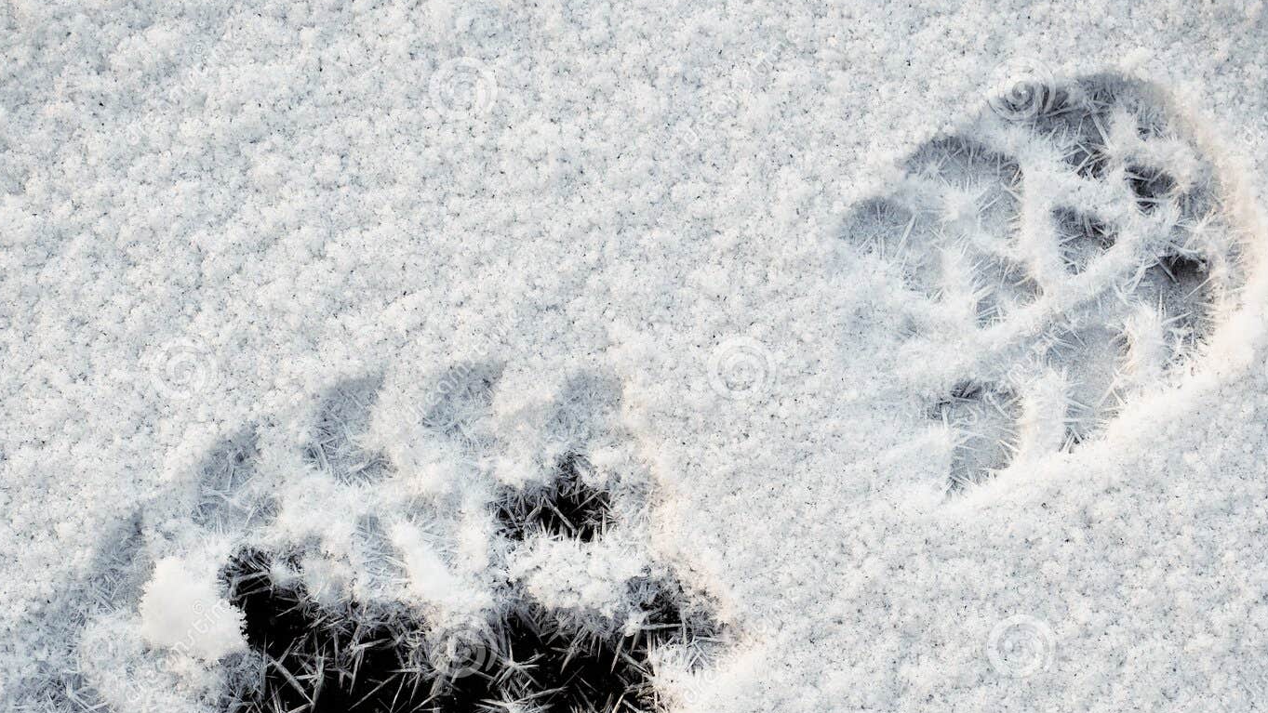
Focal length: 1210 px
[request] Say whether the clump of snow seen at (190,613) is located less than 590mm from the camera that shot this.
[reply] Yes
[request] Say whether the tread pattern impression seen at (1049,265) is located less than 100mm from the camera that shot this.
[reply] No
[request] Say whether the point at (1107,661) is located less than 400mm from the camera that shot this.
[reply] Yes
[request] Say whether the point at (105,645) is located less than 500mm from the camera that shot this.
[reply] Yes
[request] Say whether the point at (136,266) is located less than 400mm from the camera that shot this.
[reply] Yes
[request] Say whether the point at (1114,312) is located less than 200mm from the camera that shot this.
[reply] No
